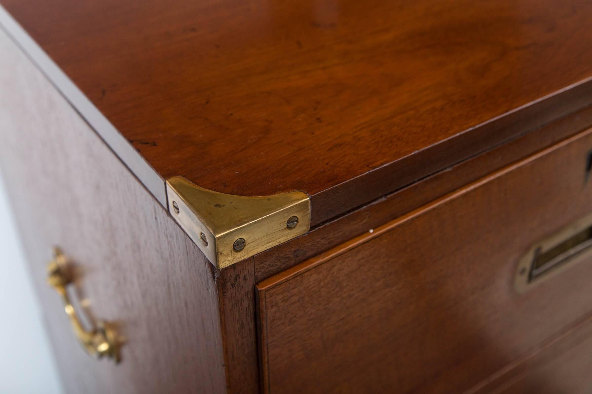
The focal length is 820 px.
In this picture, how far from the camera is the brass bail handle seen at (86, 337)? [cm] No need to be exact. around 51 centimeters
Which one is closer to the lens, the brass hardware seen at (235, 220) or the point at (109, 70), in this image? the brass hardware seen at (235, 220)
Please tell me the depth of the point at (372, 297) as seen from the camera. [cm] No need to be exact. around 39 centimeters
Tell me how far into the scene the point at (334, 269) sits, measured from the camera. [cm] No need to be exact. around 37 centimeters
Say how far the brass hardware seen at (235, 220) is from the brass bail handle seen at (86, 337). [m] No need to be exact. around 0.23 meters
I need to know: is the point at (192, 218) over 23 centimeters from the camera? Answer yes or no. yes
